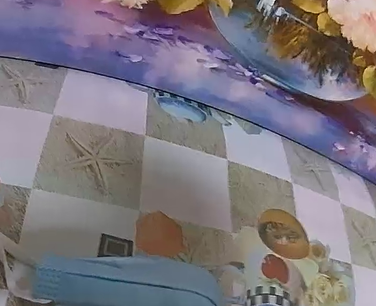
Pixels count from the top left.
Report the depth value at the blue face mask at pixel [116, 298]. Roughly 11.4 centimetres from the viewpoint.
Looking at this photo, what's the depth of the checked tablecloth at pixel [94, 111]? Around 23.3 centimetres.
How far does point [301, 195] lie from the point of view of this shot? 27.7 centimetres from the camera.
Please compute the straight-line distance between the blue face mask at pixel [116, 298] and the checked tablecloth at pixel [94, 111]. Roughly 15.3 centimetres.
Which is farther away in this picture, point [254, 218] or point [110, 247]? The more distant is point [254, 218].
